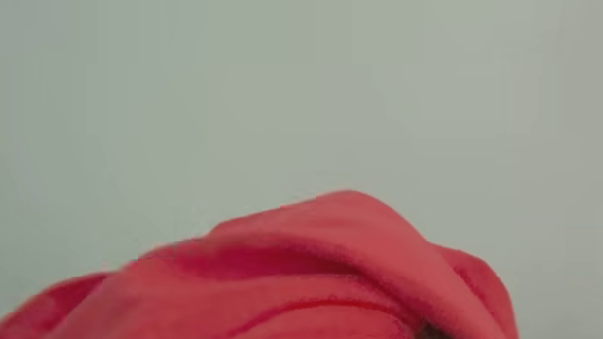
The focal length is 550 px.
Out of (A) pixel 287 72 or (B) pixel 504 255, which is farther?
(B) pixel 504 255

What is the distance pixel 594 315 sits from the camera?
0.731 m

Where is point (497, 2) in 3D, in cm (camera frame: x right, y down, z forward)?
(20.8, -17.9, 59.9)

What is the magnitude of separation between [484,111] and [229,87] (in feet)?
0.910

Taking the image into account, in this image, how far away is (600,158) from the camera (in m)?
0.672

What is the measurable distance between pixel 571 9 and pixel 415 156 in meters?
0.245

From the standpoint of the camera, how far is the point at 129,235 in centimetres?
57.0

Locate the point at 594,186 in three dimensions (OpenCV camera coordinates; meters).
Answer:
(0.386, 0.013, 0.680)

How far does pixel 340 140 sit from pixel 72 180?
25.2cm

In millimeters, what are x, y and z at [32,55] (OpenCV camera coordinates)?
(-216, -89, 527)

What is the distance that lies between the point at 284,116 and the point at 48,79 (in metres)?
0.199

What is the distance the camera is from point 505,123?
0.632 m

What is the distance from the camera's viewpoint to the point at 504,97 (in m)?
0.626

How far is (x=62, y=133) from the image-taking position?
54.3cm

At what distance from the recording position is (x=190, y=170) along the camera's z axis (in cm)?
57.1

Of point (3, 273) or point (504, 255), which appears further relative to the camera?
point (504, 255)

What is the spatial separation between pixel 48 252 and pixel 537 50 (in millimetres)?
549

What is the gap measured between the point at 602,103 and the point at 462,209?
0.226 metres

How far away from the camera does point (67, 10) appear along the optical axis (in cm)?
52.6

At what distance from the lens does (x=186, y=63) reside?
552mm
